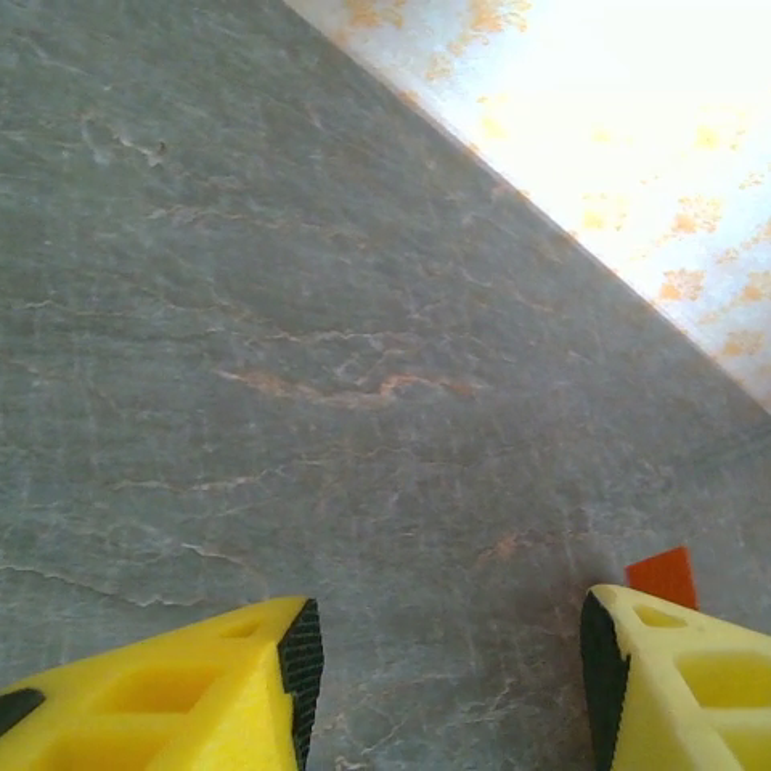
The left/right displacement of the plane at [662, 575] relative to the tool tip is 13.8 cm to the right.
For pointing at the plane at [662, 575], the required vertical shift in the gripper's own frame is down.
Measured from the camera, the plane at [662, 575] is 40.7 cm away.
